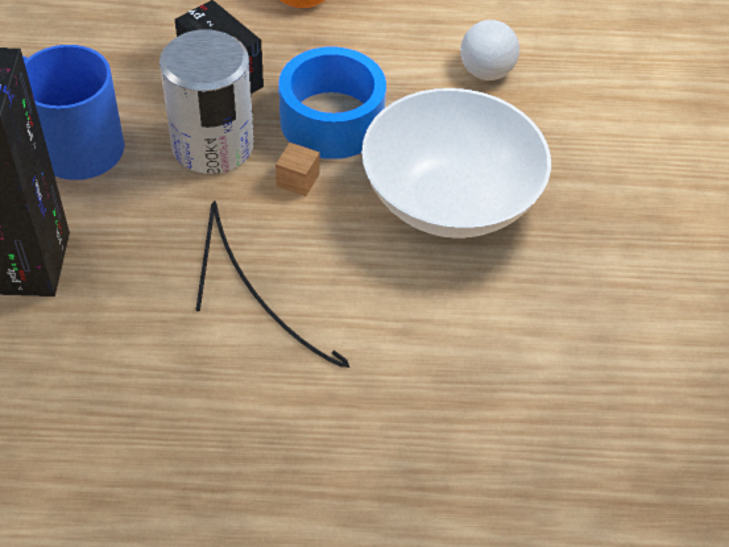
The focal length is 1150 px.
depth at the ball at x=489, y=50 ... 42.4 inches.
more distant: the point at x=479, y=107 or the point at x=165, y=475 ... The point at x=479, y=107.
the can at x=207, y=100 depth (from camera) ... 37.7 inches.
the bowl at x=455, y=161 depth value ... 41.2 inches.
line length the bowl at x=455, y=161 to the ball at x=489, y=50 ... 4.6 inches.
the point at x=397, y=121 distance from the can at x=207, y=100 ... 6.9 inches.
